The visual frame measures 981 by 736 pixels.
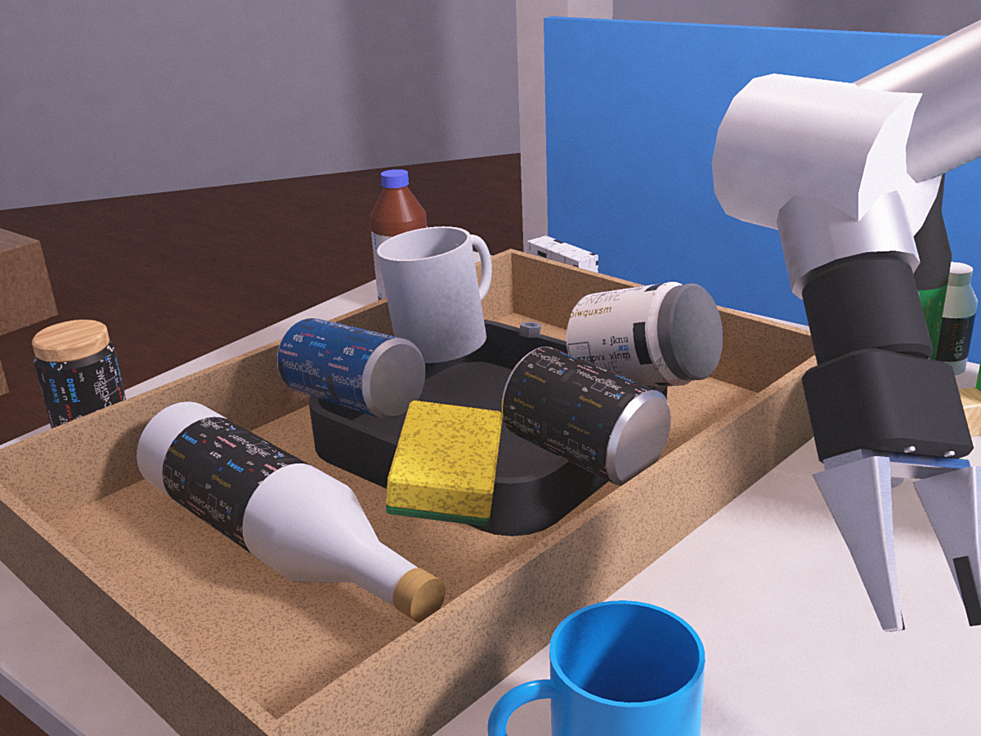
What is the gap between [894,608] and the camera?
17.88 inches

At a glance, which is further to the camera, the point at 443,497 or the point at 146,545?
the point at 146,545

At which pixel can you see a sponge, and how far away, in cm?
[445, 464], 70.6 cm

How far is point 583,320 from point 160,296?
244.5 cm

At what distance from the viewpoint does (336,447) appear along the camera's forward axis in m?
0.854

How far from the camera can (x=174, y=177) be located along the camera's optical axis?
4.085m

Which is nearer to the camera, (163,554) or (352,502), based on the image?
(352,502)

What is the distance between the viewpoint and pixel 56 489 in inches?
31.67

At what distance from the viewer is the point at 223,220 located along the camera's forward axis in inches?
146.10

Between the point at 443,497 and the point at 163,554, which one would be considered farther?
the point at 163,554

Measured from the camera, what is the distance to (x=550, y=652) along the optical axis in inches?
21.12

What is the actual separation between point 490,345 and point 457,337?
0.104 m

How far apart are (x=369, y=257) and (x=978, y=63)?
2.852 metres

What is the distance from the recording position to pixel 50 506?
0.804m

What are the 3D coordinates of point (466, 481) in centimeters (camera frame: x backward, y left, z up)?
(-69.0, 1.6, -7.7)

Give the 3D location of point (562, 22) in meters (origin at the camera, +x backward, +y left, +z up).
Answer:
(-1.422, -0.101, 0.486)

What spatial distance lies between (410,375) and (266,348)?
0.577 ft

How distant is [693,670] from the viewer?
1.801ft
